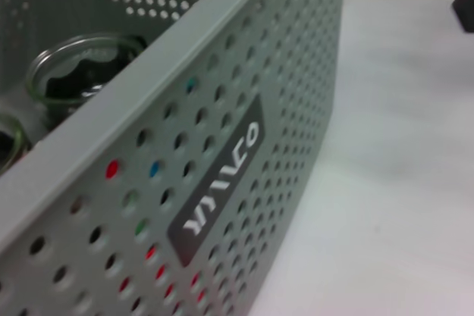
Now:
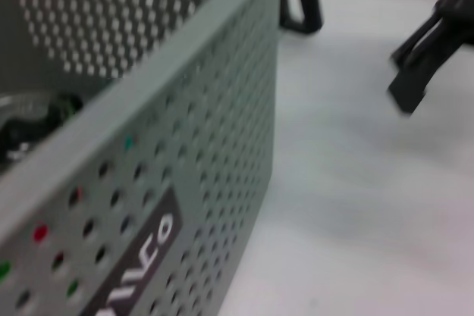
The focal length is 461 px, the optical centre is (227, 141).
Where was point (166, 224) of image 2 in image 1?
[253, 131]
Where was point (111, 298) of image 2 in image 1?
[212, 188]
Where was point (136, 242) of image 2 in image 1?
[231, 141]
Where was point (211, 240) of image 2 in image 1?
[285, 158]
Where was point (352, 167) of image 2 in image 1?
[414, 103]
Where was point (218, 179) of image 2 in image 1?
[292, 98]
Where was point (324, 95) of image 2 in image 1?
[383, 34]
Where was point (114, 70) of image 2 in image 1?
[174, 12]
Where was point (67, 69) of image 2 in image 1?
[129, 13]
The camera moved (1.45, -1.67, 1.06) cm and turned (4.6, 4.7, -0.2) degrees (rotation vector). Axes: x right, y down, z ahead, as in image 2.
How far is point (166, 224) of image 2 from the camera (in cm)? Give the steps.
Same point in image 1: (253, 131)
Lens distortion: small
With the camera's turn undone = (253, 131) rotated by (-4.6, -4.7, 0.2) degrees = (215, 168)
Disparity in y = 168 - 224 = -56 px
Pixels from centre = 168 - 141 = 27 px
Depth = (focal length × move down - pixels from centre × move ahead) / disparity = (461 × (-1.67) - 27 × 1.06) / (-56) = (-769.87 - 28.62) / (-56) = -798.49 / (-56) = 14.3 cm
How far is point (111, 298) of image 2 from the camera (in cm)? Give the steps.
Same point in image 1: (212, 188)
Lens distortion: small
With the camera's turn undone = (212, 188) rotated by (-4.6, -4.7, 0.2) degrees = (173, 226)
Disparity in y = 226 - 298 = -72 px
Pixels from centre = 226 - 141 = 85 px
Depth = (focal length × move down - pixels from centre × move ahead) / disparity = (461 × (-1.67) - 85 × 1.06) / (-72) = (-769.87 - 90.1) / (-72) = -859.97 / (-72) = 11.9 cm
